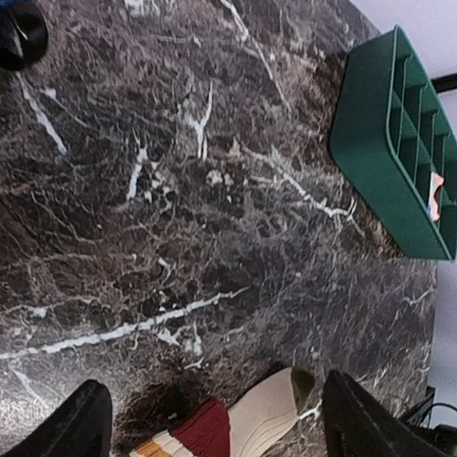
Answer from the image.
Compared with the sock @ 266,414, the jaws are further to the left in the image.
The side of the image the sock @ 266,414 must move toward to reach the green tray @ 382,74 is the right.
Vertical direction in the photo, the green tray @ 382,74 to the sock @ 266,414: down.
